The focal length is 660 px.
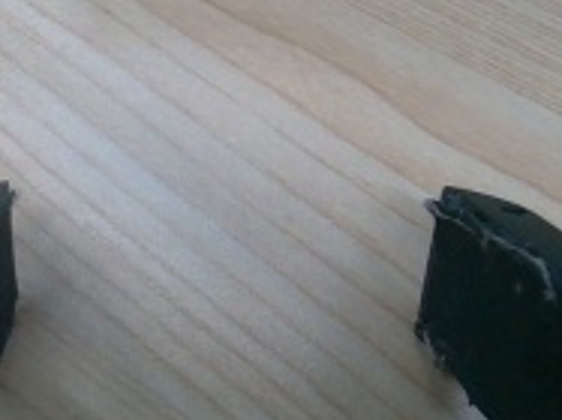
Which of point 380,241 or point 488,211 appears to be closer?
point 488,211

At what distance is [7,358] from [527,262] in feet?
0.24

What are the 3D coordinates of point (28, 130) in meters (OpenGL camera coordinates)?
(-0.047, 0.015, -0.117)

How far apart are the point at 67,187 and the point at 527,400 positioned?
77 millimetres

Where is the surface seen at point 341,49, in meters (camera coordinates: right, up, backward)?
(0.012, 0.033, -0.138)

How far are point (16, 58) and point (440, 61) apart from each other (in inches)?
3.38

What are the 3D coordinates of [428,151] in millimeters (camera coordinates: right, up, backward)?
(26, 11, -129)

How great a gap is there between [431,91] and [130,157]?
0.200ft

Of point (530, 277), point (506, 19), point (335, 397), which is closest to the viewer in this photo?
point (530, 277)

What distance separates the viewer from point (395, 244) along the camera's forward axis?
0.387 ft

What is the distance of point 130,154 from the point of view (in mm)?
118

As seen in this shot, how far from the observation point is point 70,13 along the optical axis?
0.434ft

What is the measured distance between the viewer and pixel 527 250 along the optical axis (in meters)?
0.08

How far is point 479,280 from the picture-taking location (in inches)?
3.37

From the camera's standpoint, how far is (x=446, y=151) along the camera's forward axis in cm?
12.9

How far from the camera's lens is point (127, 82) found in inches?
4.95

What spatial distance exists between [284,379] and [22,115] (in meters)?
0.07

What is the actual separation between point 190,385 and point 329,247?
34 mm

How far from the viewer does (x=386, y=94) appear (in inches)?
5.27

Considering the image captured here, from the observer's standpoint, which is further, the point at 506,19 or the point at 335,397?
the point at 506,19

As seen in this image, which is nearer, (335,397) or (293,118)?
(335,397)

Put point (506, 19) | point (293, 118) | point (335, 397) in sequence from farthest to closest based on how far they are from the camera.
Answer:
point (506, 19) → point (293, 118) → point (335, 397)

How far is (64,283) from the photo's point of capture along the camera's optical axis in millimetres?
104
